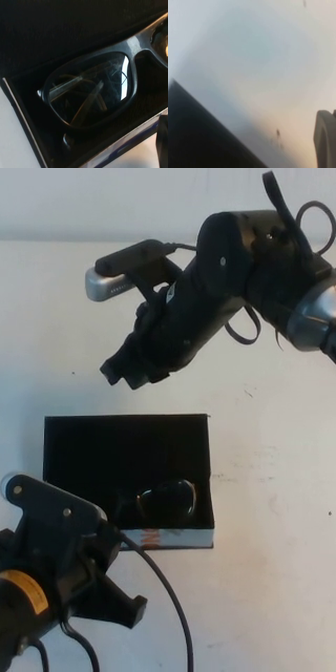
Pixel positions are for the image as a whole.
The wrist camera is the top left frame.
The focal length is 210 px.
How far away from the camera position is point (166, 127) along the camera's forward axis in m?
0.10

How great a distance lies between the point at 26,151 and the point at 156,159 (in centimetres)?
7.7

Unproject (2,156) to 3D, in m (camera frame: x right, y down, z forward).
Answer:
(-0.046, 0.042, 0.123)

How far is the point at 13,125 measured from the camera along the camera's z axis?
133mm

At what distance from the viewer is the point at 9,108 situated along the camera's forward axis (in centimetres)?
13.8

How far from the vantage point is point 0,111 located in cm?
13.7

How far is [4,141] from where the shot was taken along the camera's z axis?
128 mm

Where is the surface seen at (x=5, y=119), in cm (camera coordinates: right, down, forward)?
(-4.9, 2.2, 13.5)

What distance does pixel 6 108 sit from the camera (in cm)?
13.8

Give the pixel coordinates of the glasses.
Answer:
(123, 73)

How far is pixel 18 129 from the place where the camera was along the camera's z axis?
0.432 ft

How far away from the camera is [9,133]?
13.0cm
